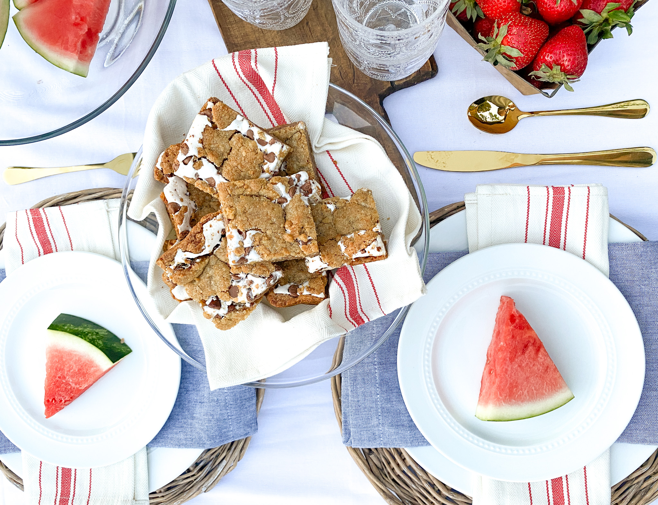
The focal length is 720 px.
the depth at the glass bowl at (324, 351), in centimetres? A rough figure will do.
61 cm.
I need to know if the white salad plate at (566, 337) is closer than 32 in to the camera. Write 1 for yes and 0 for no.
1
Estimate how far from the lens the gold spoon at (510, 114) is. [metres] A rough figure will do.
0.63 m.
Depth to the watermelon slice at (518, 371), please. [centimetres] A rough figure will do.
60 cm.
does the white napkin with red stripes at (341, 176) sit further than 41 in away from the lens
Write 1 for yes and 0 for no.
0
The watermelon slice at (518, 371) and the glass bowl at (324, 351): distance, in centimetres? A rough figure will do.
16 cm.
